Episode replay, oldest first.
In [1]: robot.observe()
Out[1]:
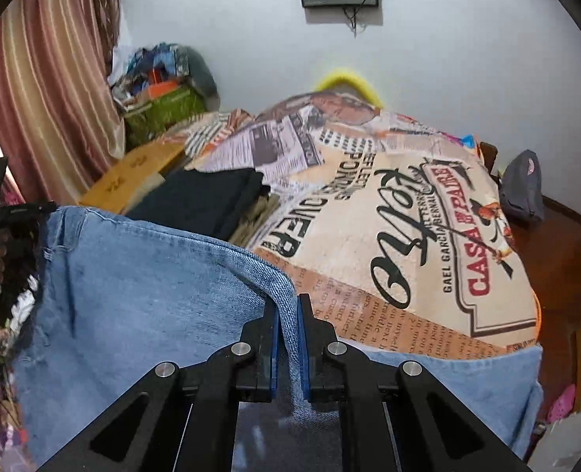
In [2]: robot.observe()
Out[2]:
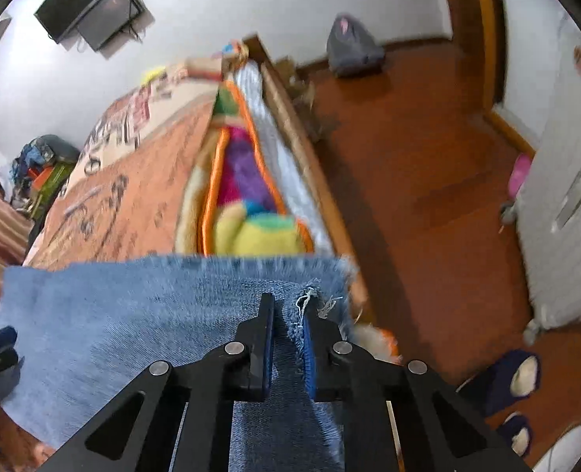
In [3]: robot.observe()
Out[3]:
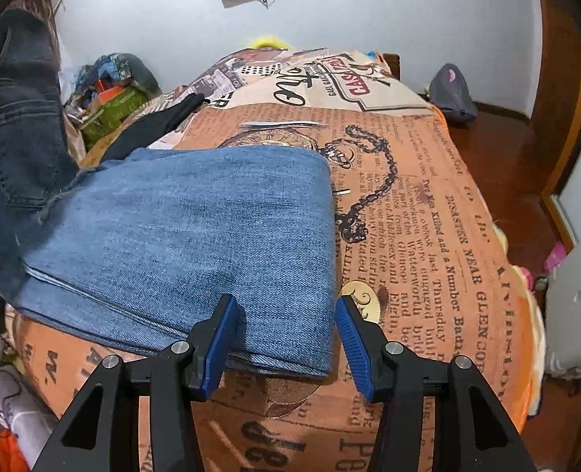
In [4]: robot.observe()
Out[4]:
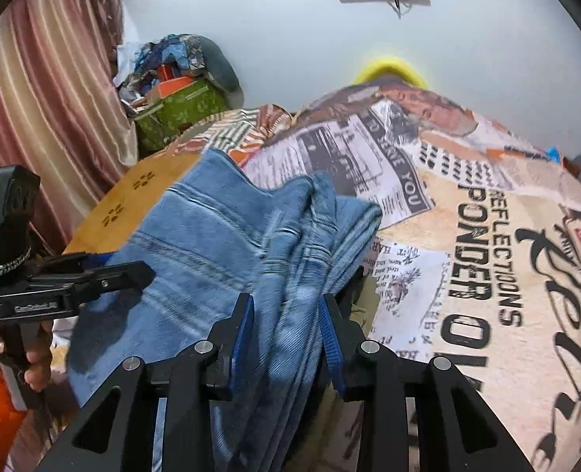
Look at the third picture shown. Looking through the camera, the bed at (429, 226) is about 194 mm away.
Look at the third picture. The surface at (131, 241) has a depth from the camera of 139 mm.
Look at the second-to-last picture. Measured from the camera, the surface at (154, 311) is 109 mm away.
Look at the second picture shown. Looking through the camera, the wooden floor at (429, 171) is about 704 mm away.
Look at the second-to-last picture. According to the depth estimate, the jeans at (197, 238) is 145 mm from the camera.
